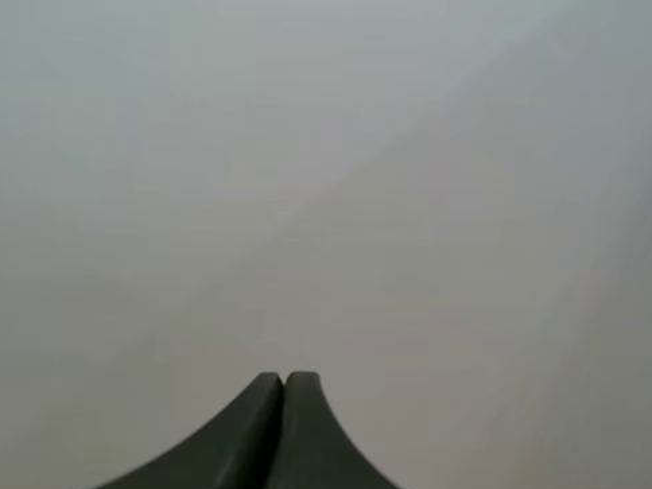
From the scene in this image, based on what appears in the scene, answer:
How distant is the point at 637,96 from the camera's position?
0.385 m

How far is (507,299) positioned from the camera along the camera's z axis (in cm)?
42.1

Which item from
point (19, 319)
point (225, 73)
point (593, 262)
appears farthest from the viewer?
point (593, 262)

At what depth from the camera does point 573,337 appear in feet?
1.430

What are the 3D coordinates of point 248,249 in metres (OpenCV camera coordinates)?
(-0.057, 0.004, 0.389)

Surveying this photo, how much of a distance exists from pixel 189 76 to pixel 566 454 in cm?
45.4

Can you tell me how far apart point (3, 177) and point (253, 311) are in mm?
194

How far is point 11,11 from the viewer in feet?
1.093

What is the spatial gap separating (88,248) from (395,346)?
24.4 centimetres

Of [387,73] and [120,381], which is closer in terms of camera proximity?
[387,73]

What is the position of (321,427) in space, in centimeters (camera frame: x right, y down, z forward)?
(-0.1, 3.1, 8.6)

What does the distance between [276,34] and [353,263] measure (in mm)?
171

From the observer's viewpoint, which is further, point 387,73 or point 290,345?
point 290,345

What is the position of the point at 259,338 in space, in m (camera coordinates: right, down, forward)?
(-0.052, 0.074, 0.409)

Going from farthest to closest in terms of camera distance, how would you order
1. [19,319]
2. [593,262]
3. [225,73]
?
[593,262]
[19,319]
[225,73]

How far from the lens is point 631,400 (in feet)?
1.503

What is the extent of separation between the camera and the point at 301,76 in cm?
36.1

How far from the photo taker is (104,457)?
422 mm

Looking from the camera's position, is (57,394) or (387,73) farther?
(57,394)

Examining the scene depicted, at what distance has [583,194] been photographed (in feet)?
1.319

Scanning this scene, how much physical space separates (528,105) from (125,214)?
302mm

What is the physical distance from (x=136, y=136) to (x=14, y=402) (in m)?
0.226

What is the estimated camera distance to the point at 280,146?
1.218 feet
